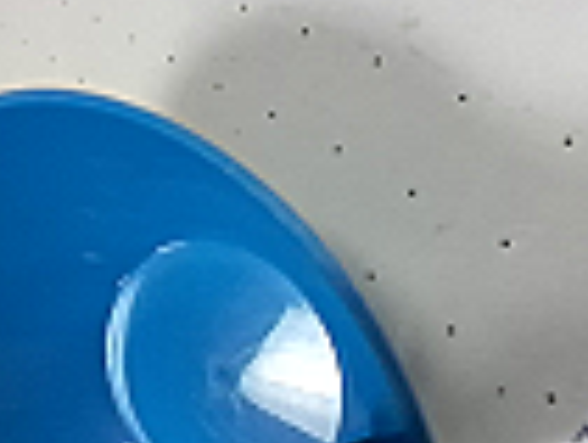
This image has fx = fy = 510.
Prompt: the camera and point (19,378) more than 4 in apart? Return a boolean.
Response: true

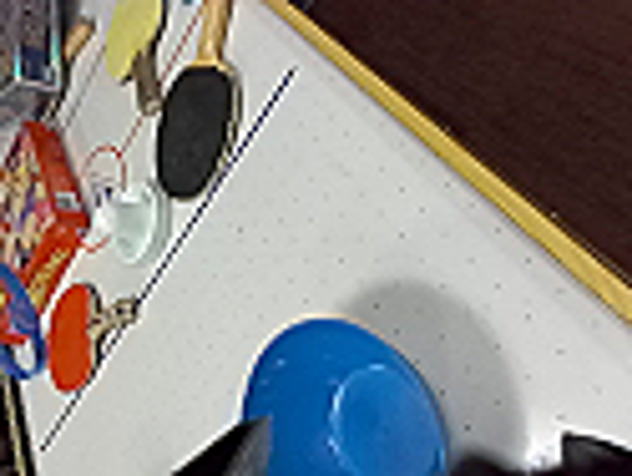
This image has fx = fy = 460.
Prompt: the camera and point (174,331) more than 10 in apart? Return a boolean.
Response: true

